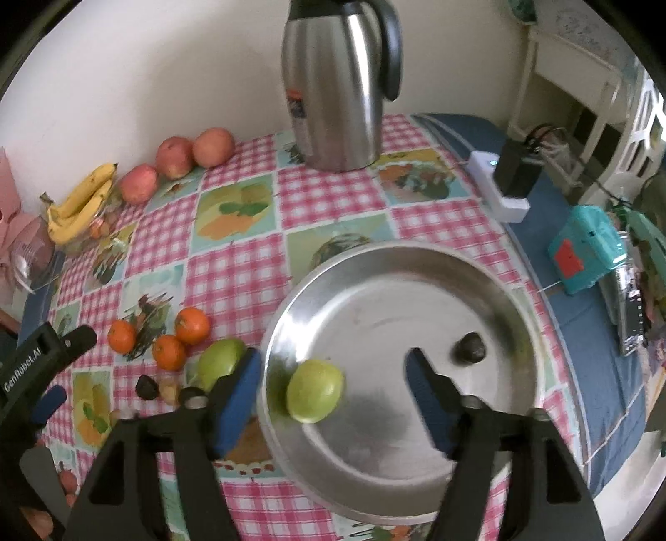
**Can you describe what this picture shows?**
A gripper with two dark jaws reaches over a table with a pink checked, fruit-patterned tablecloth, where there is a large round metal dish, assorted fruit and a steel jug.

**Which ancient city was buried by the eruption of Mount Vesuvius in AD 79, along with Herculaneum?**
It was Pompeii.

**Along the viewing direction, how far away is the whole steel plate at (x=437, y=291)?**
22.6 cm.

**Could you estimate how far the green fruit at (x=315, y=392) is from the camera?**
16.8 cm.

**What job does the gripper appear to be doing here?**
It seems to be moving fruit to or from the metal dish.

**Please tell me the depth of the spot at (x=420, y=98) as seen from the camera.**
37.0 cm.

